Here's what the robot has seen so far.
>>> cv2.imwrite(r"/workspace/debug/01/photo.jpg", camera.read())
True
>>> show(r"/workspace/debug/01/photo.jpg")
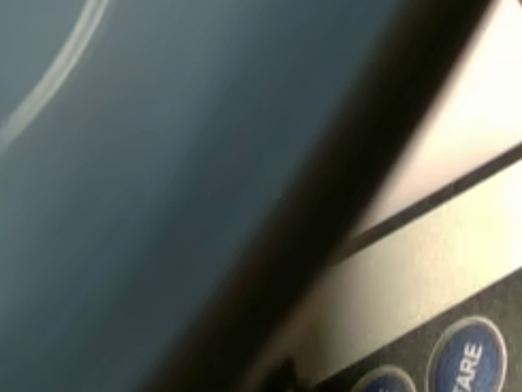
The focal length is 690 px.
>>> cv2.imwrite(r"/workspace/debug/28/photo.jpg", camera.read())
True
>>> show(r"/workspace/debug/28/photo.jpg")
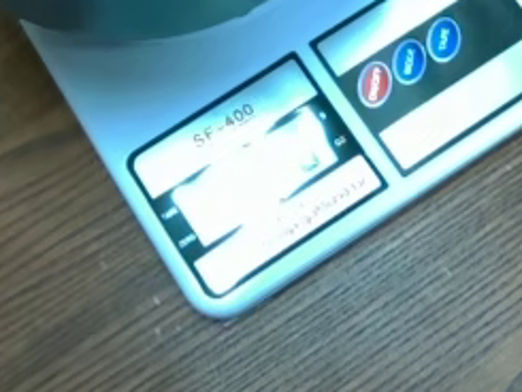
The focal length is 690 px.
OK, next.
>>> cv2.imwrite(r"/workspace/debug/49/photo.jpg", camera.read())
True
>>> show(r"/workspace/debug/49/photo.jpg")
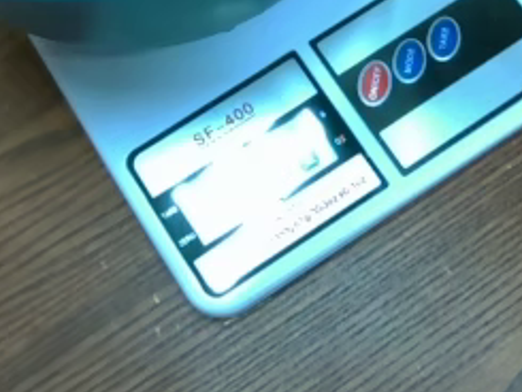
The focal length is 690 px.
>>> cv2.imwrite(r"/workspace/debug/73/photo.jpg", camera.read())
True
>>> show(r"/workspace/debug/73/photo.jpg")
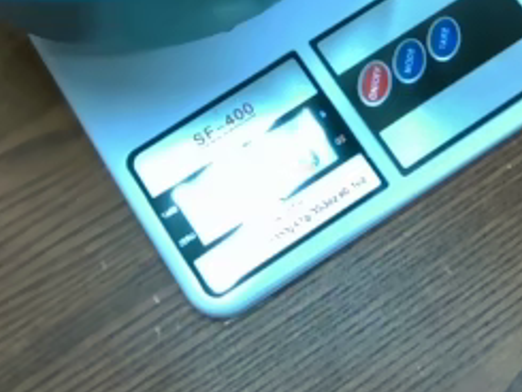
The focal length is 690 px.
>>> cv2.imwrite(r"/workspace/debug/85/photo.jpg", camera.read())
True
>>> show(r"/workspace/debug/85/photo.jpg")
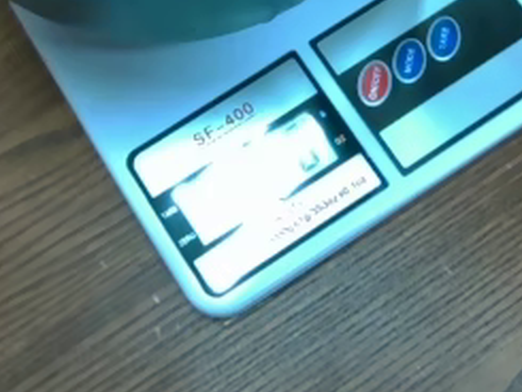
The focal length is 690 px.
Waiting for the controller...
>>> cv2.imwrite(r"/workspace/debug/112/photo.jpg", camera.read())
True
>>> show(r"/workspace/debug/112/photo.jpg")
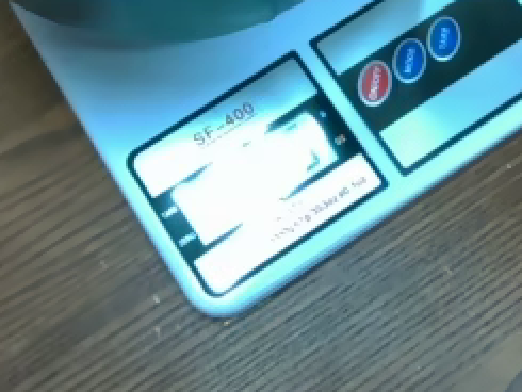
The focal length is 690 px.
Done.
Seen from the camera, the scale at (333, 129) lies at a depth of two hundred twenty-eight millimetres.
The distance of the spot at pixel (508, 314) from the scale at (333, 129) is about eighty-three millimetres.
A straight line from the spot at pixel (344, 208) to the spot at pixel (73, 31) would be one hundred fifteen millimetres long.
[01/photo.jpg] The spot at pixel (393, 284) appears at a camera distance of ninety-nine millimetres.
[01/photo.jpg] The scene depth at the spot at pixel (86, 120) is one hundred fifteen millimetres.
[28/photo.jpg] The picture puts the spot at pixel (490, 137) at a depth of two hundred twenty-six millimetres.
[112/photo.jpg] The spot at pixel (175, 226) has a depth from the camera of two hundred twenty-six millimetres.
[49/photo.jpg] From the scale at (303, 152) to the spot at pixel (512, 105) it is seventy-one millimetres.
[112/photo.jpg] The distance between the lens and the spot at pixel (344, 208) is two hundred twenty-three millimetres.
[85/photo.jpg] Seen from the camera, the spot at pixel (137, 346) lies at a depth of two hundred thirty-three millimetres.
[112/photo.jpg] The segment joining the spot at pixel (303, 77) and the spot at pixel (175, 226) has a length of sixty-five millimetres.
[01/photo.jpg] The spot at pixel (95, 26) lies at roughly one hundred sixteen millimetres from the camera.
